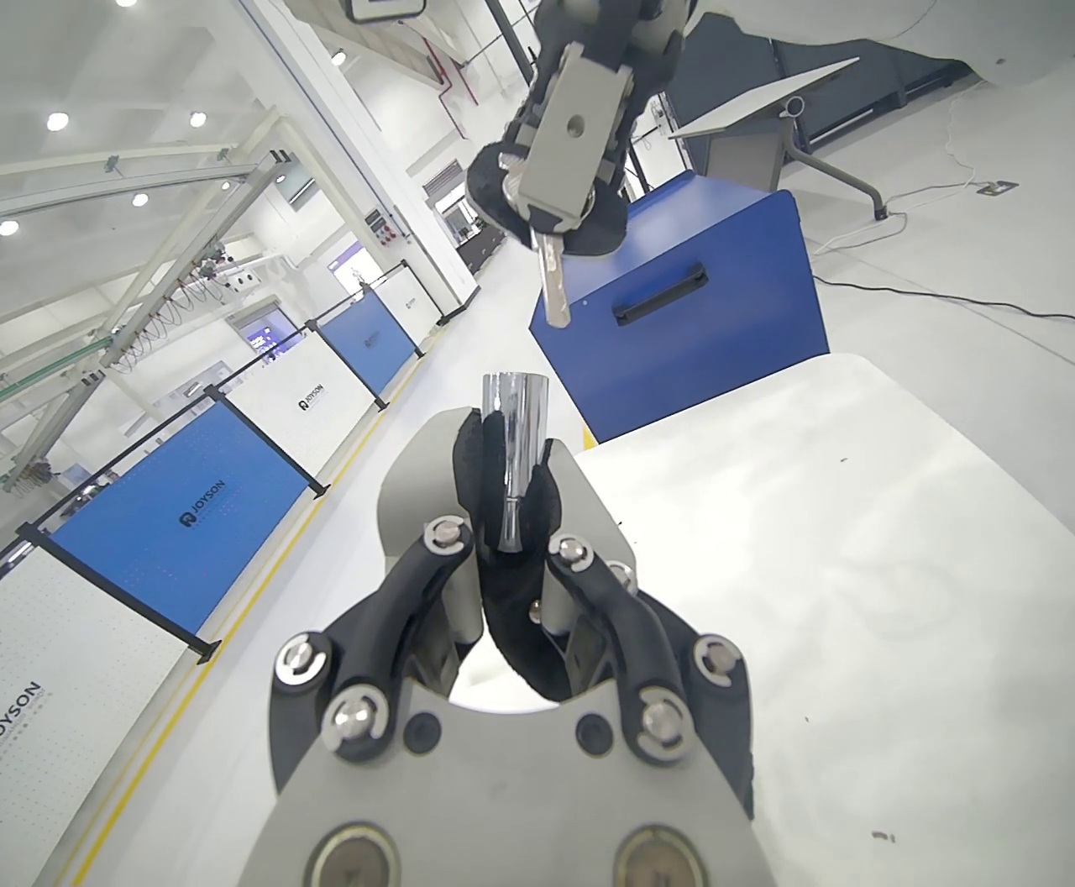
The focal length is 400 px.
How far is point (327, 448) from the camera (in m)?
3.752
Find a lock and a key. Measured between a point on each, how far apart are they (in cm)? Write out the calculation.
Lock: at (513, 453), depth ≈ 11.8 cm
Key: at (552, 280), depth ≈ 13.5 cm
Offset in the image plane ≈ 6.0 cm
Depth offset = 13.5 - 11.8 = 1.7 cm
Straight-line distance = √(offset in the image plane² + depth offset²) = √(6.0² + 1.7²) = 6.2 cm
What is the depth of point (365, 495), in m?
2.860
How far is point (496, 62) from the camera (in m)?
5.193
